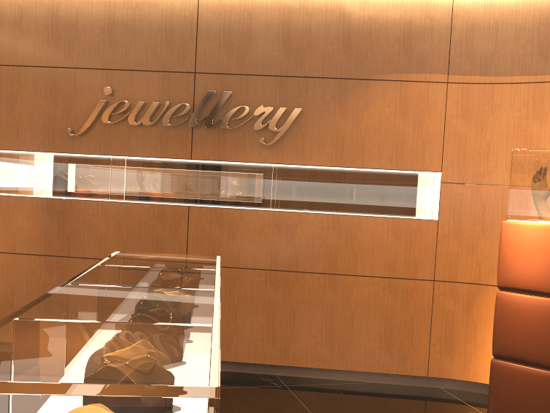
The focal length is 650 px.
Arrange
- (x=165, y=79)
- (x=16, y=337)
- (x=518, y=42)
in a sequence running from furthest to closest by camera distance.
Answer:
(x=165, y=79) > (x=518, y=42) > (x=16, y=337)

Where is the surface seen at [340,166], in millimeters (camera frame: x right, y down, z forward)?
(557, -338, 5521)

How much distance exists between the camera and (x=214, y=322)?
1.89 m

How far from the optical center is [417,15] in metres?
5.43

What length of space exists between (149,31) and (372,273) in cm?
284

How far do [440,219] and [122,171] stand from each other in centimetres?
278

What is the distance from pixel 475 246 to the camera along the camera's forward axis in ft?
17.7

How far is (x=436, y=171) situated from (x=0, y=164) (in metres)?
3.83

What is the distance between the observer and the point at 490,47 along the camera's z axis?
17.5ft

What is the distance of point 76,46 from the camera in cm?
573

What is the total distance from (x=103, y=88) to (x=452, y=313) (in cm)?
359

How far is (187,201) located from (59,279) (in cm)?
136

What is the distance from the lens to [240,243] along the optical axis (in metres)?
5.62

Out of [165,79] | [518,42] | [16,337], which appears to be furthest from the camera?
[165,79]

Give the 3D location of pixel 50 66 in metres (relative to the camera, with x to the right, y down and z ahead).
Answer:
(-1.97, -1.23, 5.77)

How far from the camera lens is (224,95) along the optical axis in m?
5.55

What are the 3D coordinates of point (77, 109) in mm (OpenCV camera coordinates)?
(-1733, -853, 5743)

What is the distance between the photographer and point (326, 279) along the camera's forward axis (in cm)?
555

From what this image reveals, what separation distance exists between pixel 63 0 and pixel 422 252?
12.5 ft

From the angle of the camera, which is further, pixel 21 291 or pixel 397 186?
pixel 21 291

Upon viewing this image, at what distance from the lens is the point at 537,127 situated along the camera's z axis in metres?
5.17

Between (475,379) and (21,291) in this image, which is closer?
(475,379)

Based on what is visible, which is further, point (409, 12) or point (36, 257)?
point (36, 257)
